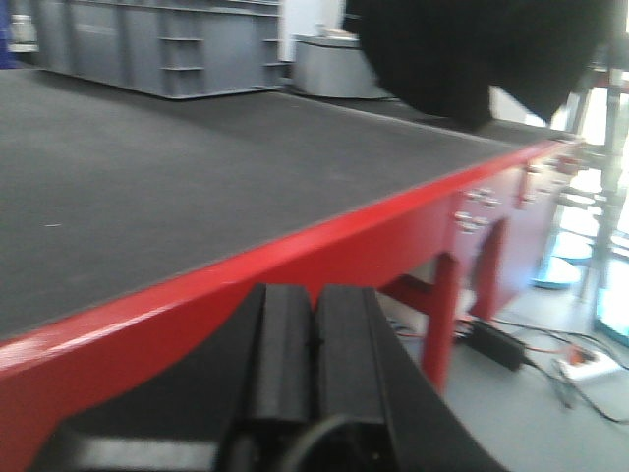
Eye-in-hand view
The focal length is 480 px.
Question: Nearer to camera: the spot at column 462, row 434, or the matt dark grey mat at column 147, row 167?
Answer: The spot at column 462, row 434.

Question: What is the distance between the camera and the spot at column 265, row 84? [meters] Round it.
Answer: 1.42 m.

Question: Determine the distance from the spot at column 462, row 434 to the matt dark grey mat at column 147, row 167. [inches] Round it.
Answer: 26 in.

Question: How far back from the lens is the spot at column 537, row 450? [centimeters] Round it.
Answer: 117 cm.

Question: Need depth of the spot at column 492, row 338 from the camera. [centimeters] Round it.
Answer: 153 cm.

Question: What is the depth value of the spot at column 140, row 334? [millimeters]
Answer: 342 mm.

